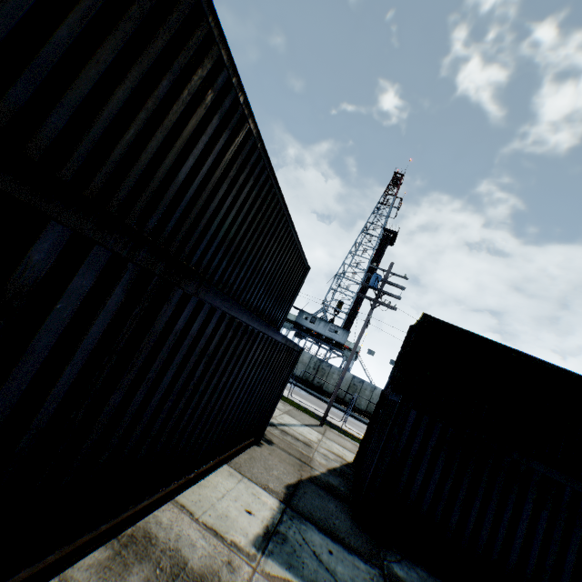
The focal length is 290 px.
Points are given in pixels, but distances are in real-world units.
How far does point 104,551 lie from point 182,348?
2.30 m

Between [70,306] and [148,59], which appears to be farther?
[148,59]

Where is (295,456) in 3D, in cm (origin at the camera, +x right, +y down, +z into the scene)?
(12, 501, 878)

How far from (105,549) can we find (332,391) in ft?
97.8

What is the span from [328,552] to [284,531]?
2.83ft

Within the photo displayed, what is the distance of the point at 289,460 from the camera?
8273 mm

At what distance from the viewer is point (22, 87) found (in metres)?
2.32

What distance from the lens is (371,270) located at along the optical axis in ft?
142

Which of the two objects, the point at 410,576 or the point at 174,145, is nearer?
the point at 174,145

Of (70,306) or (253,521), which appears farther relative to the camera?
(253,521)

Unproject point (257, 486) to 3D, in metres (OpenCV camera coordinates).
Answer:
(-0.68, 4.03, 5.99)

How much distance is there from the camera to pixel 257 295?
320 inches

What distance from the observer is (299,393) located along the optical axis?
83.8 ft

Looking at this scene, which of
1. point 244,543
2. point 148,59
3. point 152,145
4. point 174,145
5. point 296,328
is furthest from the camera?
point 296,328

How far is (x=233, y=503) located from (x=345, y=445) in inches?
389

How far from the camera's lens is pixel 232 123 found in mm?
4598

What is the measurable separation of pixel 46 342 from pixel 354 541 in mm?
6686

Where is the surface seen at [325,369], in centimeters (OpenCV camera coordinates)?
(374, 863, 3194)

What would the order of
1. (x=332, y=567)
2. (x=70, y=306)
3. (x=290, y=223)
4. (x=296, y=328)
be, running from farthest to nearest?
(x=296, y=328)
(x=290, y=223)
(x=332, y=567)
(x=70, y=306)

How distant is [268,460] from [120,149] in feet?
24.6

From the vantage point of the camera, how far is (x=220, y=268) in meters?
5.91

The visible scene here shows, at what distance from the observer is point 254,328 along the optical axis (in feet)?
15.8

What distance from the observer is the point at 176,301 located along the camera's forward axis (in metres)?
2.78
